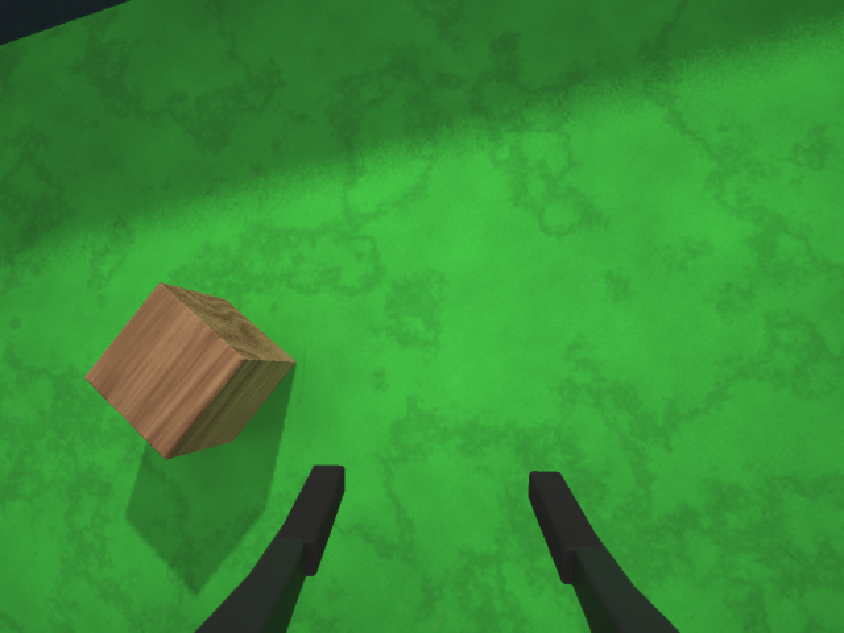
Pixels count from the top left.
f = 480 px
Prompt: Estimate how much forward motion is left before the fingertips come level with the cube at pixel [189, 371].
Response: 0.026 metres

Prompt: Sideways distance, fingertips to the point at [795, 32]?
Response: Right by 0.129 metres

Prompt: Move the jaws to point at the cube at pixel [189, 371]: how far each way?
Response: Left by 0.077 metres; up by 0.023 metres

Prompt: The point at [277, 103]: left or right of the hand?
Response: Left

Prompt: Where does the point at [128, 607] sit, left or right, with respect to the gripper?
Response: Left

